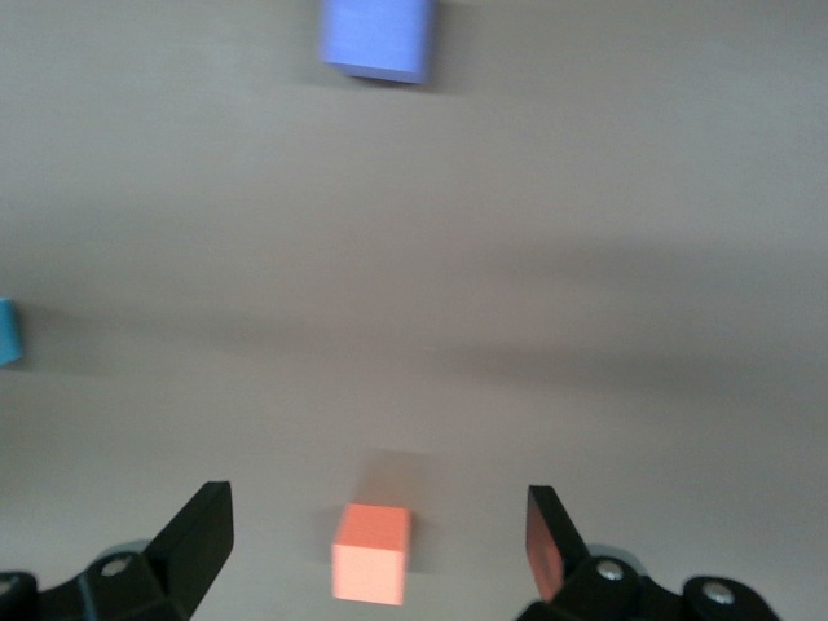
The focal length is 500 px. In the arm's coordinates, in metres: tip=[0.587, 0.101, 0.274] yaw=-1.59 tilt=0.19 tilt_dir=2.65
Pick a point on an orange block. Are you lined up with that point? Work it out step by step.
Orange block: at (369, 550)
Going straight down, the gripper lands at: (430, 290)
Error right in the image ≈ -0.054 m
Error up in the image ≈ -0.230 m
Image right, in the arm's axes = (cos(yaw), sin(yaw)) = (cos(-1.59), sin(-1.59)) = (-0.019, -1.000)
Image up, in the arm's axes = (-sin(yaw), cos(yaw)) = (1.000, -0.019)
Move = error right × image right + error up × image up = -0.054 × (-0.019, -1.000) + (-0.230) × (1.000, -0.019) = (-0.229, 0.058) m
Target = tip + move = (0.587, 0.101) + (-0.229, 0.058) = (0.358, 0.159) m
Length of the move = √((-0.229)² + 0.058²) = 0.236 m
Lined up (within 0.02 m)? 0.236 ≥ 0.02, so no
